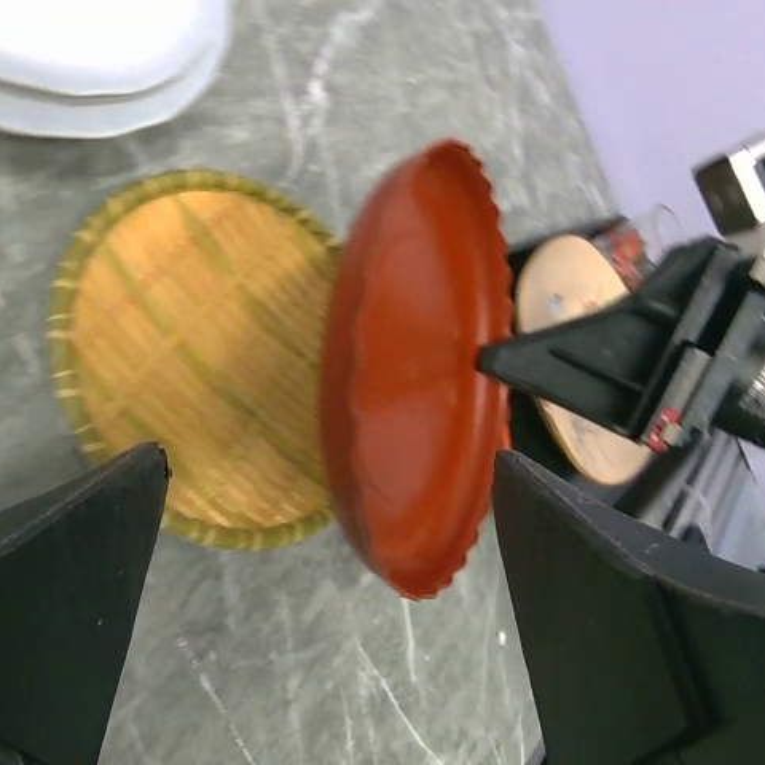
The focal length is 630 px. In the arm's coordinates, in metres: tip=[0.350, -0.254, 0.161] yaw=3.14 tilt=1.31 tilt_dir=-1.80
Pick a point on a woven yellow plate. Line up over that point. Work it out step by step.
Woven yellow plate: pixel (188, 359)
Spot straight below the gripper: (113, 519)
Gap right in the image ~ 0.019 m
Gap up in the image ~ 0.072 m
Image right, in the arm's axes = (cos(yaw), sin(yaw)) = (cos(3.14), sin(3.14)) = (-1.000, 0.002)
Image up, in the arm's axes = (-sin(yaw), cos(yaw)) = (-0.002, -1.000)
Move = gap right * image right + gap up * image up = 0.019 * (-1.000, 0.002) + 0.072 * (-0.002, -1.000) = (-0.019, -0.072) m
New position = tip + move = (0.350, -0.254) + (-0.019, -0.072) = (0.331, -0.326) m
Length of the move = sqrt((-0.019)**2 + (-0.072)**2) = 0.074 m
Lined up before the move (within 0.02 m)? 0.074 >= 0.02, so no
